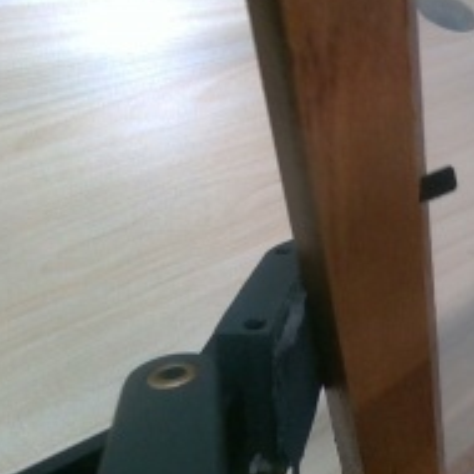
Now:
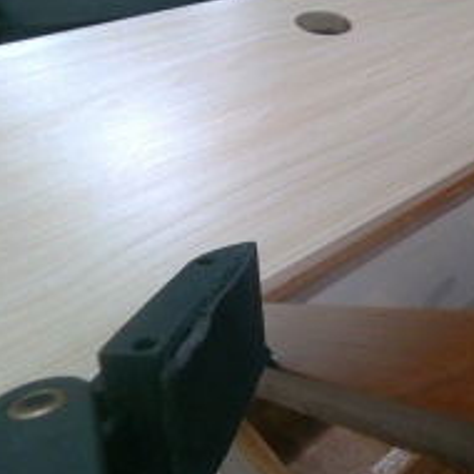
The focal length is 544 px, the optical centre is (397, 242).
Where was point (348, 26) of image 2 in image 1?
[473, 20]
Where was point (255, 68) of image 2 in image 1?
hidden
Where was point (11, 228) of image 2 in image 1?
[90, 281]
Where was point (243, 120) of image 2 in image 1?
hidden
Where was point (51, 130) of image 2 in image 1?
[135, 126]
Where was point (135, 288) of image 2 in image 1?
hidden
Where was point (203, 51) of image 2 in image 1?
hidden
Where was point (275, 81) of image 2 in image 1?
hidden
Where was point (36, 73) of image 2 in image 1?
[113, 30]
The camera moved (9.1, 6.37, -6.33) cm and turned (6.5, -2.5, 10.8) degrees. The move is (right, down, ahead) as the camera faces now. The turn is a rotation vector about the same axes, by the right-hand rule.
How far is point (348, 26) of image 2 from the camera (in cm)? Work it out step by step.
Same point in image 1: (473, 20)
Lens distortion: small
Corrected for the turn = (473, 20) rotated by (-6.5, 2.5, -10.8) degrees = (458, 76)
Disparity in x = 458 − 348 = 110 px
Pixels from centre = 458 − 397 = 61 px
Depth = (focal length × move right − pixels from centre × move ahead) / disparity = (544 × 9.1 − 61 × (-6.33)) / 110 = (4950.4 − (-386.13)) / 110 = 5336.53 / 110 = 48.5 cm
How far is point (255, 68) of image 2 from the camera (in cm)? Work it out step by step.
Same point in image 1: hidden, so can't triangulate
Depth by eye ≈ 40.2 cm
